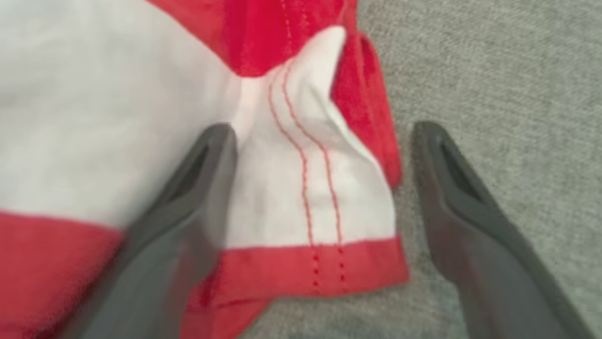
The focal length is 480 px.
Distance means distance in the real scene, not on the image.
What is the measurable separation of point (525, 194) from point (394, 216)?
0.089ft

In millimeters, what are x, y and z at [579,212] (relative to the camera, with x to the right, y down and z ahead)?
(57, 9, 100)

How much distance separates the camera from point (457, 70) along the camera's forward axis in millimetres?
107

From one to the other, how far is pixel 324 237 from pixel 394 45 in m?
0.05

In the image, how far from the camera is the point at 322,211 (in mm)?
97

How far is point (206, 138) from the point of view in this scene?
97 mm

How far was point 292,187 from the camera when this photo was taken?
3.85 inches

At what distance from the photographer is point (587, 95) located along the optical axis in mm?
105

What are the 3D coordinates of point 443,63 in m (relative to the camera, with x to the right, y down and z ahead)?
(0.033, -0.024, 0.107)

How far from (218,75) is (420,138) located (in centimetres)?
4.4

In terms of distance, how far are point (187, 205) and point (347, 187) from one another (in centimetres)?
3.2

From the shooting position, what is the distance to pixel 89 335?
0.216 feet

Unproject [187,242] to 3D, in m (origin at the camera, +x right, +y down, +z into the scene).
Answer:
(-0.018, 0.011, 0.078)

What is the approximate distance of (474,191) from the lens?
8.5 centimetres

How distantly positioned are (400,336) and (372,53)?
5.8cm

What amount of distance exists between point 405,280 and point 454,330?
0.01 m

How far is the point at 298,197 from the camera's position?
9.7cm

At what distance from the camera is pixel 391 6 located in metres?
0.11
